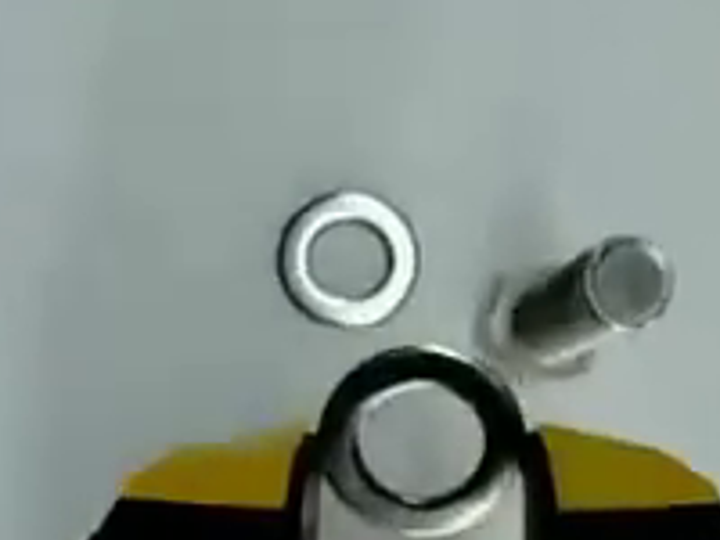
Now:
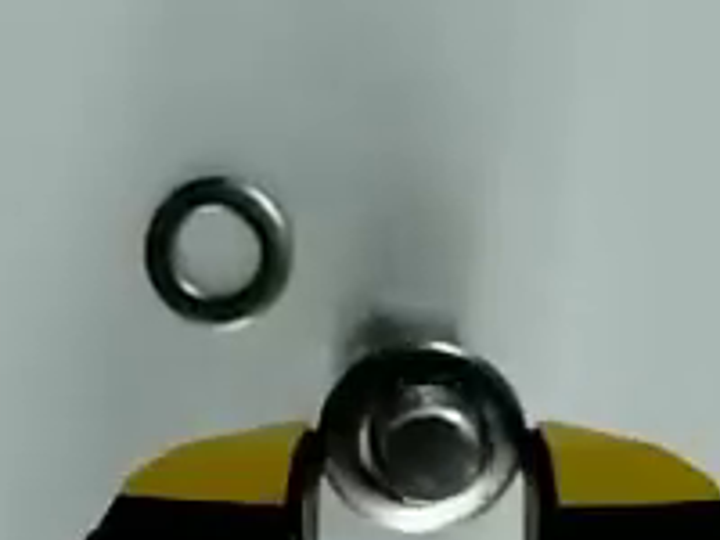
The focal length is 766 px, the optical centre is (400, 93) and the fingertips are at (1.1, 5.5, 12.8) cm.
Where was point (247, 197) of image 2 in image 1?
[366, 213]
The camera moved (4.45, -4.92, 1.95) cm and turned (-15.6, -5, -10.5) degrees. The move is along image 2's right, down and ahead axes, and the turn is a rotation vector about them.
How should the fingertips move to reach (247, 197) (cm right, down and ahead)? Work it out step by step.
In image 1: (366, 213)
Lens distortion: small
Without the rotation = (366, 213) rotated by (15.6, 5, 10.5) degrees = (431, 2)
Parallax in y = 2 - 197 = -195 px
Pixels from centre = 2 - 93 = -91 px
Depth = (focal length * move down - pixels from centre * move ahead) / parallax = (766 * (-4.92) - (-91) * 1.95) / (-195) = (-3768.72 - (-177.45)) / (-195) = -3591.27 / (-195) = 18.4 cm
Right of the camera = (x - centre x) * depth / focal length = (247 - 400) * 18.4 / 766 = -3.7 cm
Down from the camera = (y - centre y) * depth / focal length = (197 - 93) * 18.4 / 766 = 2.5 cm
From the fingertips = (right, down, depth) - fingertips = (-3.7, 2.5, 18.4) - (1.1, 5.5, 12.8) = (-4.8, -3.0, 5.6) cm
Would closing now pinch that exact spot? no
